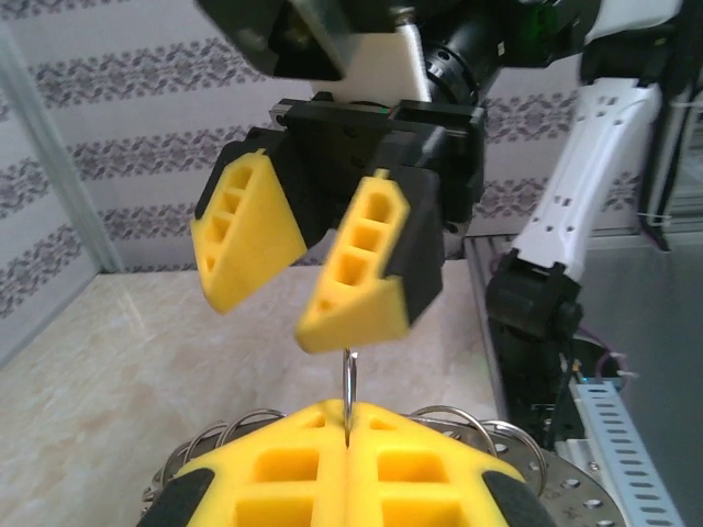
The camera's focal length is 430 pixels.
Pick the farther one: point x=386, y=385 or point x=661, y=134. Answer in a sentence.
I'd go with point x=661, y=134.
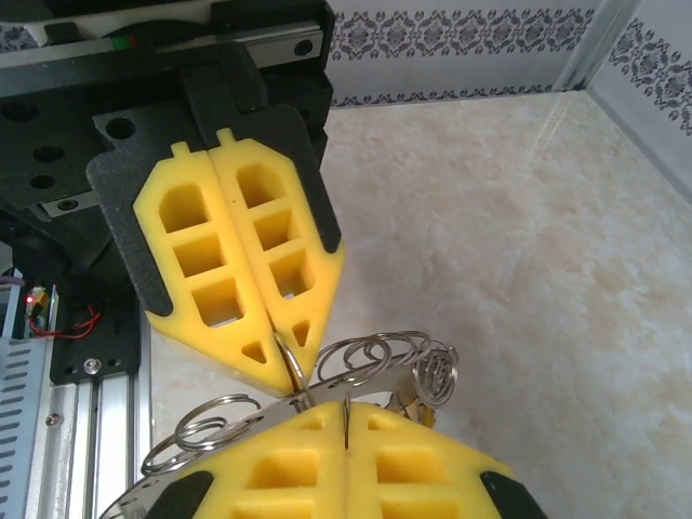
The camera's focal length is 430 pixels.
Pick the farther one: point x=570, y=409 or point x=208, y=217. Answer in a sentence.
I'd go with point x=570, y=409.
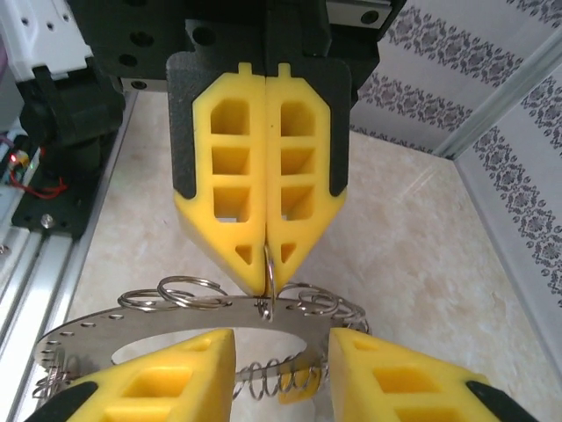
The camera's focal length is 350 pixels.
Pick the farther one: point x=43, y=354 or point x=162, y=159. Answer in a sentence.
I'd go with point x=162, y=159.
